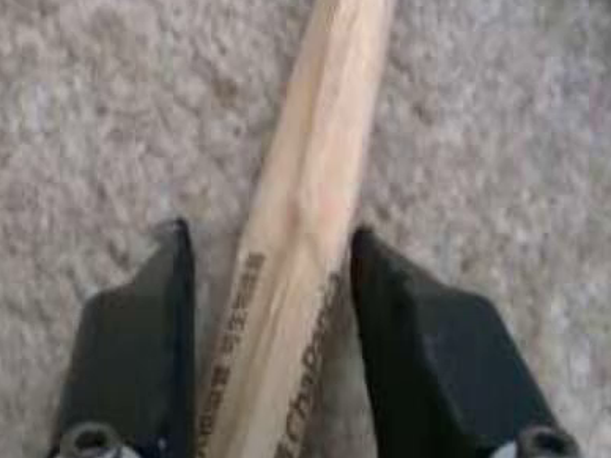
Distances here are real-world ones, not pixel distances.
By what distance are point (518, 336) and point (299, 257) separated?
4.8cm

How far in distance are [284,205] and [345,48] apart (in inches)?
1.20

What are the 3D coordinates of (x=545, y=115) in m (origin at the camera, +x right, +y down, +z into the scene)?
(0.050, -0.018, 0.171)

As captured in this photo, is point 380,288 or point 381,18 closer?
point 380,288

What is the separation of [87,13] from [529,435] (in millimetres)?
99

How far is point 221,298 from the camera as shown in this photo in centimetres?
12.8

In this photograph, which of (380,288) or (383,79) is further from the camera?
(383,79)

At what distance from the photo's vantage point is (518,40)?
0.177 meters

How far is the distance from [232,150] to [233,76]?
0.013 m

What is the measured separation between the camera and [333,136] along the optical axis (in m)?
0.135

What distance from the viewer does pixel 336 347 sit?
5.17 inches

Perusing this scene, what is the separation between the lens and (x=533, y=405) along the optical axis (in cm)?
9.2

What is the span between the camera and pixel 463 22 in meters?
0.174

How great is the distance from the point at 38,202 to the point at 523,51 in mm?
109

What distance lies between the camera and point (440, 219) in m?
0.150

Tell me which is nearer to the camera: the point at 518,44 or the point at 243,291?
the point at 243,291

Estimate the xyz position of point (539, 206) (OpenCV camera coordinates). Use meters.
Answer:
(0.046, -0.003, 0.160)

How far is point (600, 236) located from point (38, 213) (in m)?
0.110

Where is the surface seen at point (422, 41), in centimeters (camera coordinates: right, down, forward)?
(2.4, -2.9, 16.8)

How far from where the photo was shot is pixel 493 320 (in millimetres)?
103

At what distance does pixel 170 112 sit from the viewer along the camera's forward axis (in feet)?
0.458
